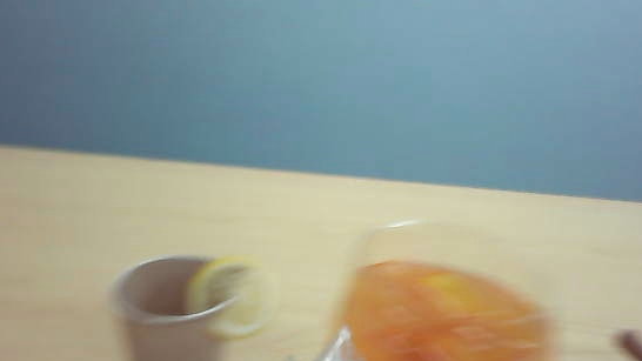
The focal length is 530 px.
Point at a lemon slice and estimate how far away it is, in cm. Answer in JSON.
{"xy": [226, 278], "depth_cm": 33.2}
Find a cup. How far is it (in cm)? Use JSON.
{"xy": [174, 354], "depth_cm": 31.3}
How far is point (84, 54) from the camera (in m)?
1.722
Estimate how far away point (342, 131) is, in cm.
188.7
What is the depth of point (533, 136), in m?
1.977
